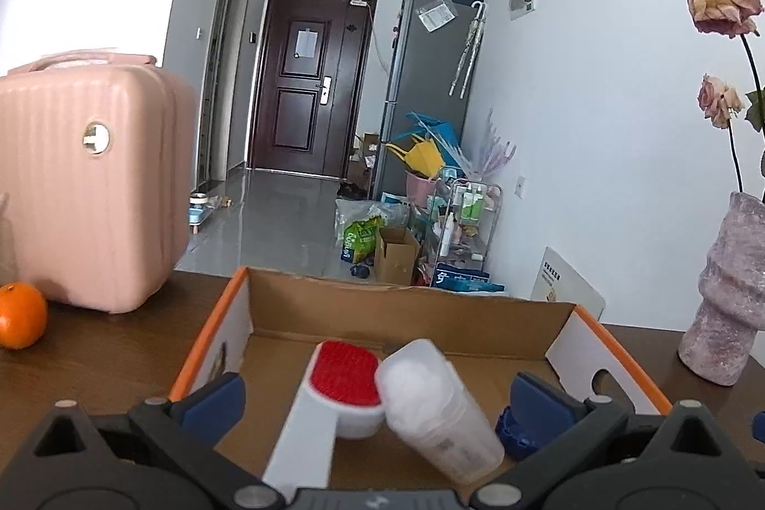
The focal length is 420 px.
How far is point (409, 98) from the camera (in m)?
2.673
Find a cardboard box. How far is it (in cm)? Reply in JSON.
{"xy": [399, 270], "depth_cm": 217.6}
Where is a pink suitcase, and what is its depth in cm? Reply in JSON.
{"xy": [89, 147], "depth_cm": 27.0}
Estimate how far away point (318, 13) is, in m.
3.779
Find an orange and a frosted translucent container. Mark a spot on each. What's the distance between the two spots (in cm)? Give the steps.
Orange: at (21, 305), depth ≈ 25.9 cm
Frosted translucent container: at (433, 413), depth ≈ 21.5 cm
Gap in the image plane ≈ 34.0 cm
Depth gap = 25.9 - 21.5 = 4.4 cm
Distance = √(gap in the image plane² + depth gap²) = √(34.0² + 4.4²) = 34.3 cm
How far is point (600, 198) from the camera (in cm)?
110.9
